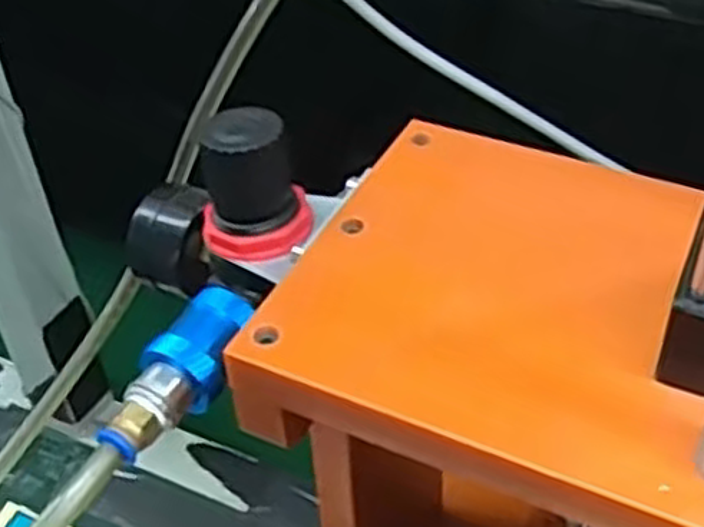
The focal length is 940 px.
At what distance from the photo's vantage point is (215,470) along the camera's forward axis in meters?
0.665

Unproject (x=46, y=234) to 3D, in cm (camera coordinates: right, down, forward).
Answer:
(-19.2, -1.8, 59.3)

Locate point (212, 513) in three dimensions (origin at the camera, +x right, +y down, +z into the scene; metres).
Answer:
(-0.094, 0.170, 0.638)

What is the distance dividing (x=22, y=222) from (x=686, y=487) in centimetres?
46.5

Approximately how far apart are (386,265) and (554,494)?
0.084m

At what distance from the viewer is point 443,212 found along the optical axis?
29.0 cm

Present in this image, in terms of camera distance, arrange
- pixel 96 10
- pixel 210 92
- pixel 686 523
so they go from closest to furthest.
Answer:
pixel 686 523
pixel 210 92
pixel 96 10

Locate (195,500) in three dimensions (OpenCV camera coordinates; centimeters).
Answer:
(-10.8, 16.4, 64.9)

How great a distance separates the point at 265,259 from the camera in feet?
1.005

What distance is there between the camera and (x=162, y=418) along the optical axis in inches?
11.35

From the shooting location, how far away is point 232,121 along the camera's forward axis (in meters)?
0.295

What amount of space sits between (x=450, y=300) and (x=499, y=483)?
5.5 centimetres

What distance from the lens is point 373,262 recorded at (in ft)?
0.906

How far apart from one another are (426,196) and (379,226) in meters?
0.020

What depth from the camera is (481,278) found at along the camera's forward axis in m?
0.267

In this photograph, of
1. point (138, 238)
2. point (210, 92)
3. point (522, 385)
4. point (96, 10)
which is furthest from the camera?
point (96, 10)

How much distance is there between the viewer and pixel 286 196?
311 mm

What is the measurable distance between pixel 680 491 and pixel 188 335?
16.0cm

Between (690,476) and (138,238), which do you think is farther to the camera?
(138,238)

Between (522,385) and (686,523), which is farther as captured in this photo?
(522,385)

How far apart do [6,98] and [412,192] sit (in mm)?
323

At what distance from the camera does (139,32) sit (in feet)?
2.105

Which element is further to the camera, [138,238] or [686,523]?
[138,238]
